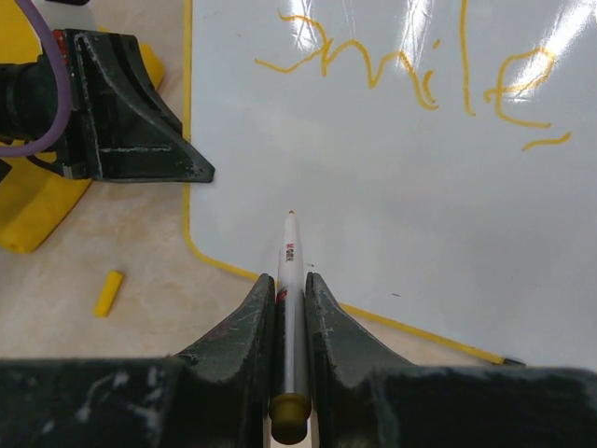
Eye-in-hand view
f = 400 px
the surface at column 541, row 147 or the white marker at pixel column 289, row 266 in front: The white marker at pixel column 289, row 266
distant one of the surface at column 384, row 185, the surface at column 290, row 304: The surface at column 384, row 185
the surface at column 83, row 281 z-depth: 36.3 cm
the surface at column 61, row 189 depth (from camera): 38.5 cm
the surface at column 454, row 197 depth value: 24.0 cm
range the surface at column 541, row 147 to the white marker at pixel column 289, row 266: 15.5 cm
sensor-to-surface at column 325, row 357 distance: 7.7 cm
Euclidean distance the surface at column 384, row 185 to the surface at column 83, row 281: 28.1 cm
